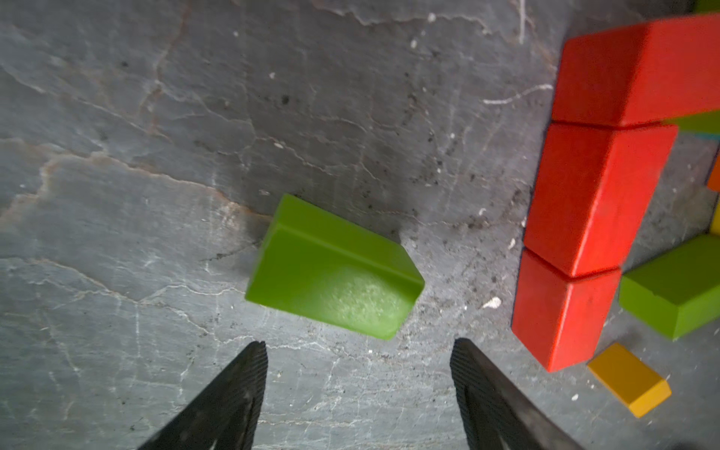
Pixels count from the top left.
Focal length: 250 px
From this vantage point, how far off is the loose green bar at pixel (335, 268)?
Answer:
8.6 cm
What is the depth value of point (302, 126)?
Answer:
9.6 cm
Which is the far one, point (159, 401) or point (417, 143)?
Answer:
Point (159, 401)
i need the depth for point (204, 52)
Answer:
8.2 cm
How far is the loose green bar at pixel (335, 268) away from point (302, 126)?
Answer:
5.1 cm
